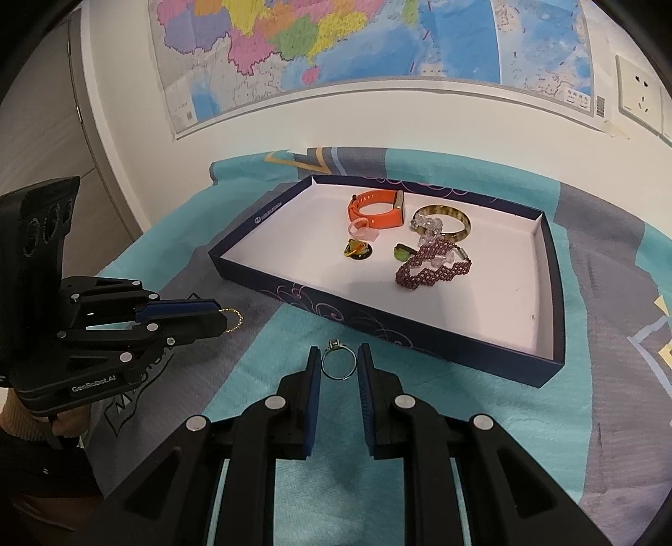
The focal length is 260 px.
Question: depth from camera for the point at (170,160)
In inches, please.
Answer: 24.8 inches.

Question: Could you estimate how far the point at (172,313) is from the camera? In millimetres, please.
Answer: 132 millimetres.

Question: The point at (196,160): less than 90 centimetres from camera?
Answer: Yes.

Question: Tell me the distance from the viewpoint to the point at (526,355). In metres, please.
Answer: 0.108 metres.

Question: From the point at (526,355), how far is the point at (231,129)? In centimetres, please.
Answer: 61.0 centimetres.

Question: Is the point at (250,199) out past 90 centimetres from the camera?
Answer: No.

